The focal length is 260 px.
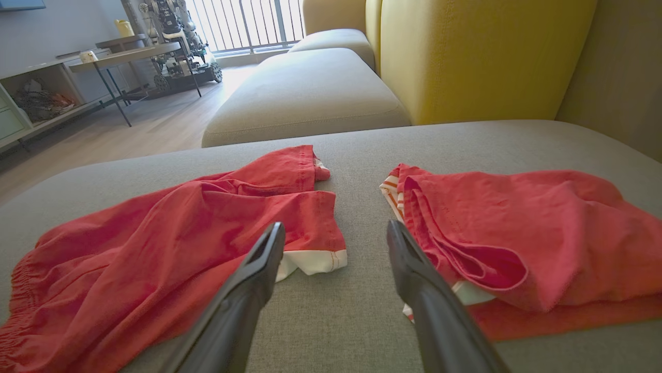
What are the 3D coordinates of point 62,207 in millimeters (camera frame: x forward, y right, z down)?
(353, -388, -1)

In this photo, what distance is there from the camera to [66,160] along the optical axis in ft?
5.053

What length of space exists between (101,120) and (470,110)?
2.865 metres

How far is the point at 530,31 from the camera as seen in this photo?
1.548 ft

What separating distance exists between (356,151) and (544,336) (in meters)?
0.291

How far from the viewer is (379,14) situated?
146.0cm

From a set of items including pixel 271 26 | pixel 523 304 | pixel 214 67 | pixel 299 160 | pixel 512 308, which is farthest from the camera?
pixel 271 26

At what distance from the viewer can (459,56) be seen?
1.721 ft

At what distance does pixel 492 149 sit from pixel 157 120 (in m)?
2.331

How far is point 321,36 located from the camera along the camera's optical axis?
6.731ft

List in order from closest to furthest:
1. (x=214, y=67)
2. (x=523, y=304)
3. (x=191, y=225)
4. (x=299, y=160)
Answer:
(x=523, y=304)
(x=191, y=225)
(x=299, y=160)
(x=214, y=67)

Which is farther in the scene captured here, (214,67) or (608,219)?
(214,67)

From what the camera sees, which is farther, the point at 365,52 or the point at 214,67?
the point at 214,67

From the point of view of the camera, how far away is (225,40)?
357.0 centimetres

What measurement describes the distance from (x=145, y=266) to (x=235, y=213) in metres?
0.081

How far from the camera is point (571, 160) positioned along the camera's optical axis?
320 millimetres

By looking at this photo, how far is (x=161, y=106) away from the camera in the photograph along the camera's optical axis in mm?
2290

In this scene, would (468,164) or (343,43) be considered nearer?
(468,164)

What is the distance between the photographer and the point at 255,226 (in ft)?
0.768

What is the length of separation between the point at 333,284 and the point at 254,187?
0.132 meters

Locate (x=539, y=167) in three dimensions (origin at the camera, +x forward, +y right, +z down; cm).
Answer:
(30.7, 25.6, -4.9)

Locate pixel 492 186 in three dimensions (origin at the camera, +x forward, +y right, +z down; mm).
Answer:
(221, 141, -19)

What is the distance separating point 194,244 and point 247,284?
0.155m
